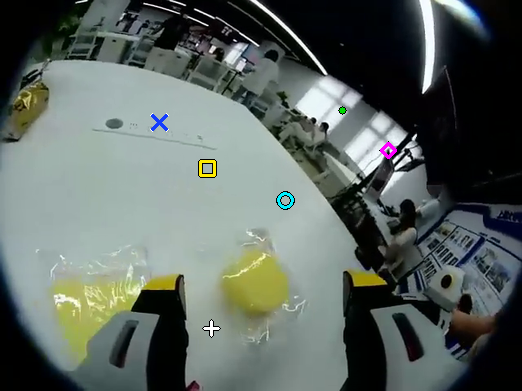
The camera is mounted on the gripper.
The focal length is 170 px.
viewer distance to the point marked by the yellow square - 326mm.
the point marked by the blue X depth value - 320mm.
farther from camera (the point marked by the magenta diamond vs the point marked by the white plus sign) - The point marked by the magenta diamond.
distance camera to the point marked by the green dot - 4196mm.
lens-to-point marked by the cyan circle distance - 436mm.
